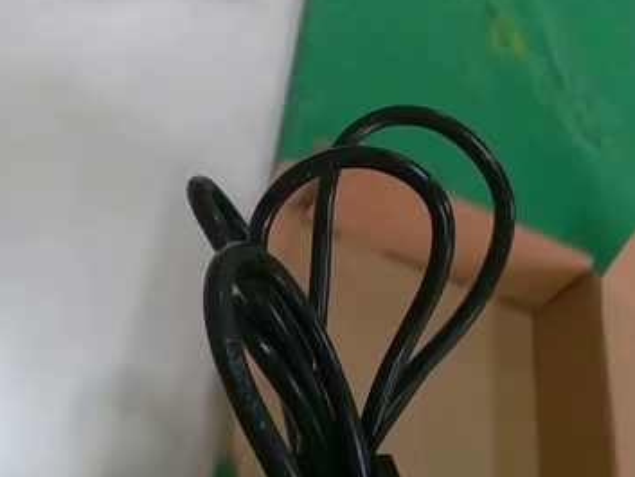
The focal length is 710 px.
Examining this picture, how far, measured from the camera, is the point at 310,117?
0.448 metres

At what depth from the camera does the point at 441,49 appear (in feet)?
1.757

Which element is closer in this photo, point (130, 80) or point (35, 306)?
point (35, 306)

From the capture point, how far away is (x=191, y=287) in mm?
366

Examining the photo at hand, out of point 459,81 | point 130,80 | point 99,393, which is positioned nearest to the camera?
point 99,393

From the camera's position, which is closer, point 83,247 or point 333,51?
point 83,247

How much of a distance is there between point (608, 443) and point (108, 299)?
271 millimetres

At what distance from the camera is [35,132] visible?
14.34 inches

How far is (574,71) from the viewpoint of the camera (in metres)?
0.602

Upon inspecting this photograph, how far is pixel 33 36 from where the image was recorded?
1.276ft

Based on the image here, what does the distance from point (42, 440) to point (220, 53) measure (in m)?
0.256

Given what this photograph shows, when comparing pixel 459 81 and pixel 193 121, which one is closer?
pixel 193 121

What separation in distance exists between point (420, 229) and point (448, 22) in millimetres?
227

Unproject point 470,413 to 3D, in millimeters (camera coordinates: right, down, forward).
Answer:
(86, 99, 405)

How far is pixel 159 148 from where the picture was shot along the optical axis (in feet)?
1.292

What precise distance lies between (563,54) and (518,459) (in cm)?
35.9

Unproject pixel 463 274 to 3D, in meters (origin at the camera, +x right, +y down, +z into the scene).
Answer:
(0.086, 0.021, 0.424)

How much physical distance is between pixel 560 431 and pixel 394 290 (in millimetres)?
123

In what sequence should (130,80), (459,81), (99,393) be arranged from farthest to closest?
(459,81)
(130,80)
(99,393)

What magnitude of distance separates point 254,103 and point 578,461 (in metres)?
0.279

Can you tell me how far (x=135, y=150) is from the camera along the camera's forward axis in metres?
0.387

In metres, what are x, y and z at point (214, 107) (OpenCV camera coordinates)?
(-0.062, -0.080, 0.424)

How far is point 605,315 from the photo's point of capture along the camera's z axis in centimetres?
41.6
